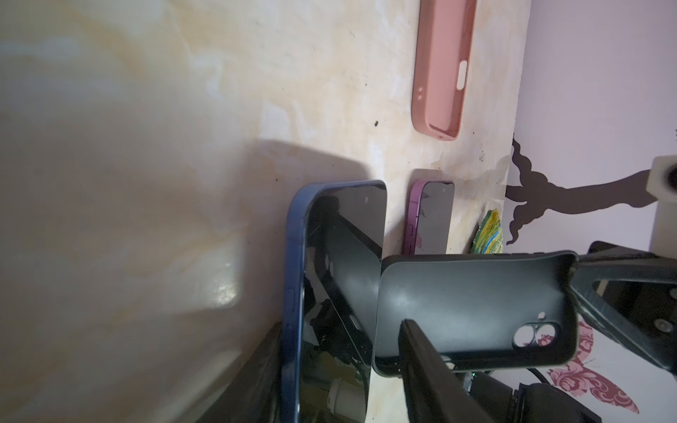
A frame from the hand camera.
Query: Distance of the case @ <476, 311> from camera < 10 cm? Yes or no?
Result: no
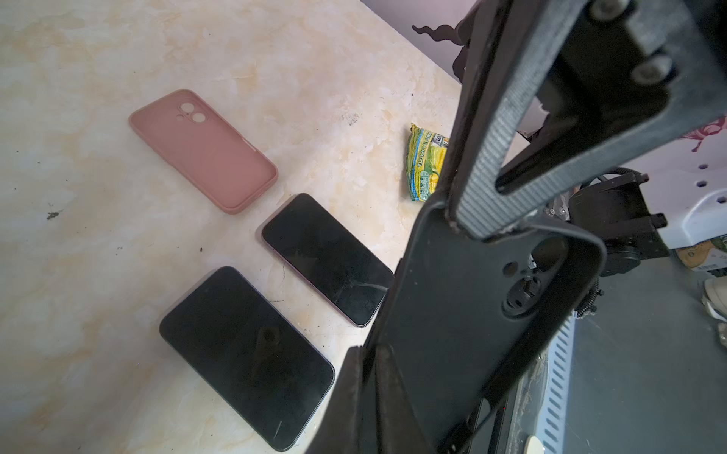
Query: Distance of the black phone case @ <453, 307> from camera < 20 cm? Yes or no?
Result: yes
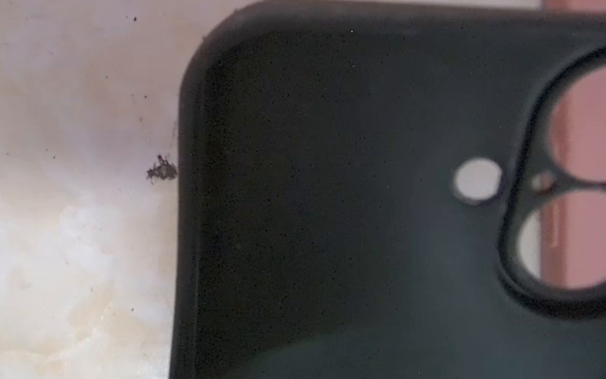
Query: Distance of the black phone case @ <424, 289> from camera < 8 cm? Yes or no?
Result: no
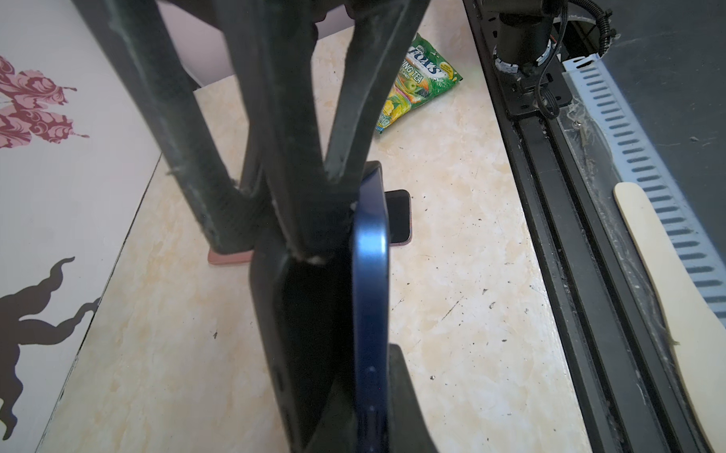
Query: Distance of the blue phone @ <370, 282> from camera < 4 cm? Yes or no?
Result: no
